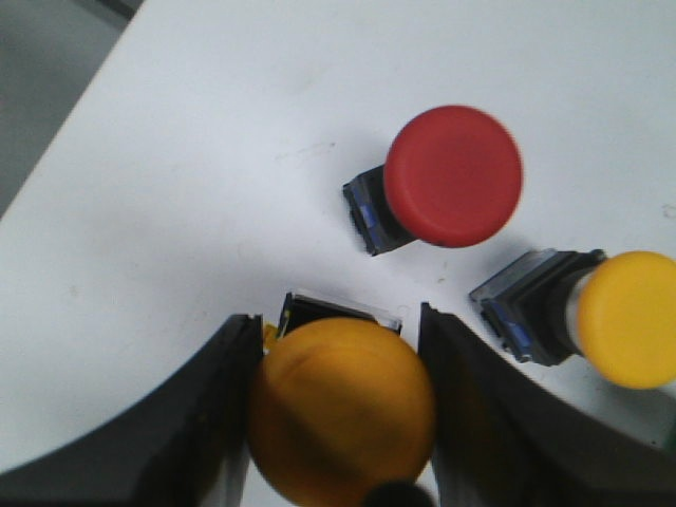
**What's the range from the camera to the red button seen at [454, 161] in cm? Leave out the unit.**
13.2

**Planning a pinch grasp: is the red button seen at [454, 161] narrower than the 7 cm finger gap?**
Yes.

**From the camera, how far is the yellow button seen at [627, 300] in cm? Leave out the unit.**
13.8

